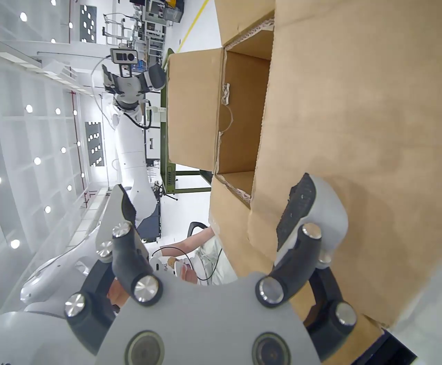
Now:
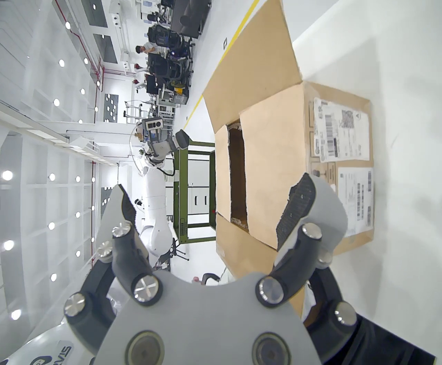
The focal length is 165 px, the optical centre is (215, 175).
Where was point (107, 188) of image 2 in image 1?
[91, 123]
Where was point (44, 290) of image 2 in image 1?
[40, 221]
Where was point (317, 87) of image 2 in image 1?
out of view
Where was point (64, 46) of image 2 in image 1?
out of view
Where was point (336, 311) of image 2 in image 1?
on the gripper
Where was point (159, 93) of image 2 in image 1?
[146, 4]
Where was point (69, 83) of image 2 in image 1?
out of view
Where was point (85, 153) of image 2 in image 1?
[62, 81]
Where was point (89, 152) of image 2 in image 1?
[66, 80]
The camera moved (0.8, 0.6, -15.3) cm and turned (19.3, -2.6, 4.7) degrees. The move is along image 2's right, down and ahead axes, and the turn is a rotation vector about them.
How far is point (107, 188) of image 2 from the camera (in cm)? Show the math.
Same point in image 1: (91, 123)
Lens distortion: small
With the camera's turn undone = (91, 123) rotated by (-19.3, 2.6, -4.7) degrees = (105, 190)
Disparity in x = 105 - 107 = -2 px, too small to triangulate
Depth ≈ 669.6 cm
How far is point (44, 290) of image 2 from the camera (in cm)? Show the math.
Same point in image 1: (40, 221)
Lens distortion: too large to triangulate
Depth ≈ 391.1 cm
